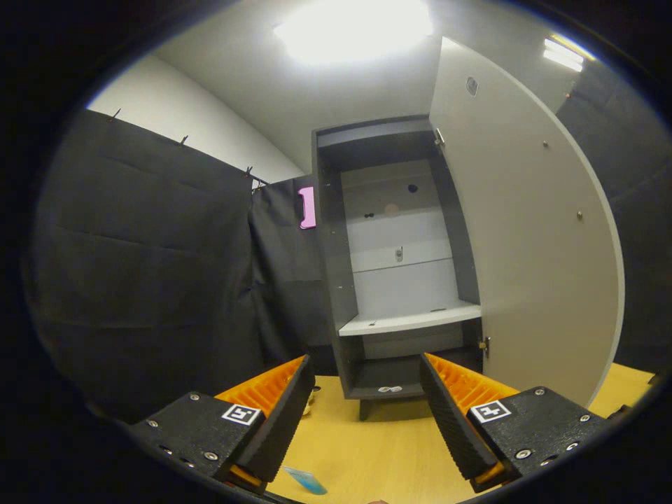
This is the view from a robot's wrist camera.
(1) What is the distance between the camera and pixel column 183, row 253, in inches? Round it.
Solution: Approx. 35 inches.
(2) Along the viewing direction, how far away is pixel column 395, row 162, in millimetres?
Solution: Approx. 814 millimetres.
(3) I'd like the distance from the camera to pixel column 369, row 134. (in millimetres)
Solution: Approx. 615 millimetres.
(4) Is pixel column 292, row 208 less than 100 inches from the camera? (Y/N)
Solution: Y.
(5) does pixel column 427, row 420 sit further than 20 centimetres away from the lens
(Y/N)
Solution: Y.
